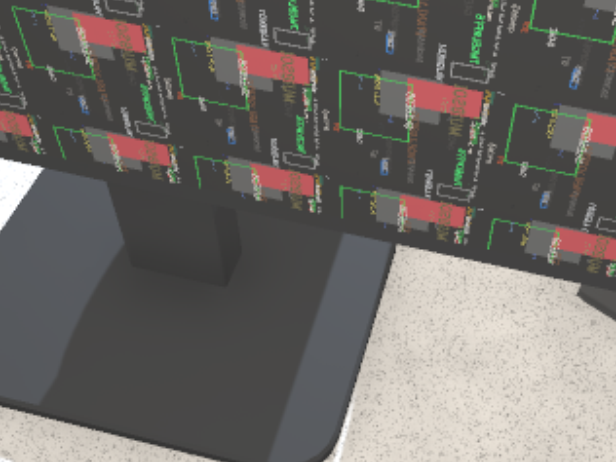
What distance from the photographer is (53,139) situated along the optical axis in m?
0.428

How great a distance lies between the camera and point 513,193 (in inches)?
14.27

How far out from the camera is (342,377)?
1.535ft

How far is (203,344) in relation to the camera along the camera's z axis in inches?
19.04

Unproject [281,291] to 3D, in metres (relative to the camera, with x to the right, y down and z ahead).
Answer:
(-0.014, 0.033, 0.502)

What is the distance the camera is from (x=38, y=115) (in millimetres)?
418

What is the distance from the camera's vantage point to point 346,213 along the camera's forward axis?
1.331 ft

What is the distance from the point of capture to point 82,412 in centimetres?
46.3

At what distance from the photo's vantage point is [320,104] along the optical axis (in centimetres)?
35.6

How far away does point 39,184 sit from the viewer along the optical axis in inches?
21.89
